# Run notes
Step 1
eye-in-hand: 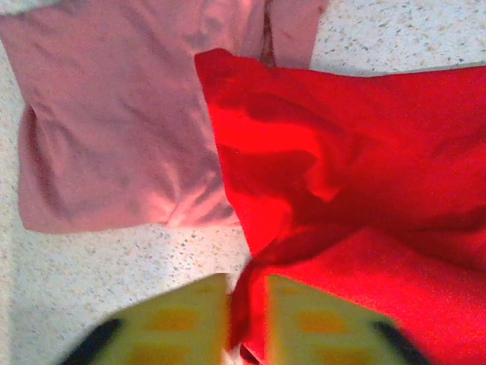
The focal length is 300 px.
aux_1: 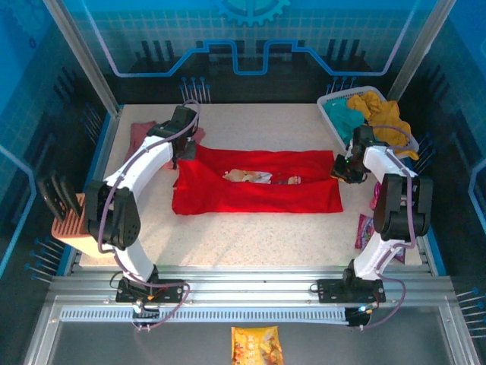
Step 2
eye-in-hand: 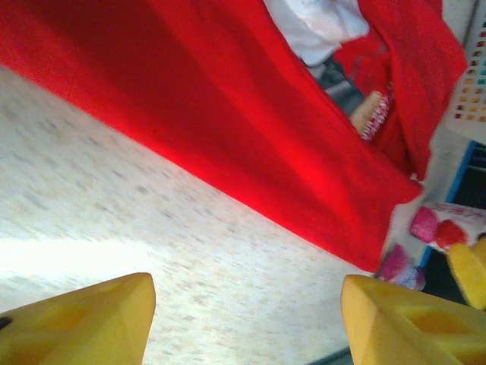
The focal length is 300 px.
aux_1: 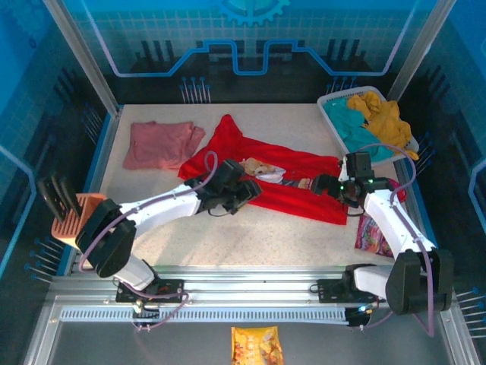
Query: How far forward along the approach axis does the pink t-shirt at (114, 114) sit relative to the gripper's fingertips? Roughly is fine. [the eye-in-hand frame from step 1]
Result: 17 centimeters
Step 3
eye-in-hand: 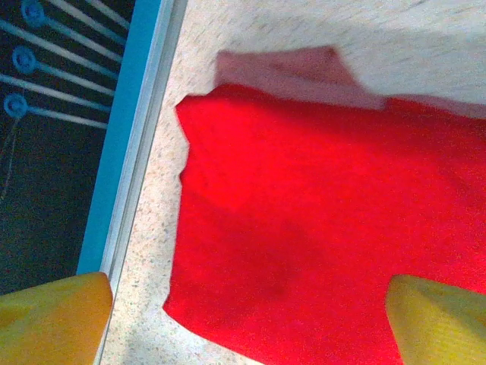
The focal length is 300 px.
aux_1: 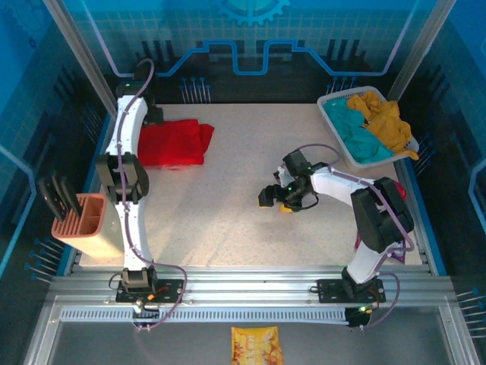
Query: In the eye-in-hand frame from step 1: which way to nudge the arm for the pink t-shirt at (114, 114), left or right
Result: left
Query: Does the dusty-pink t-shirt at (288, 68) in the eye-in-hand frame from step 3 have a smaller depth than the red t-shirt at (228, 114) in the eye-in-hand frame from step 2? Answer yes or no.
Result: no
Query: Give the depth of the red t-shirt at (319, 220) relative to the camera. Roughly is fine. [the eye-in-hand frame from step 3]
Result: 17 centimeters
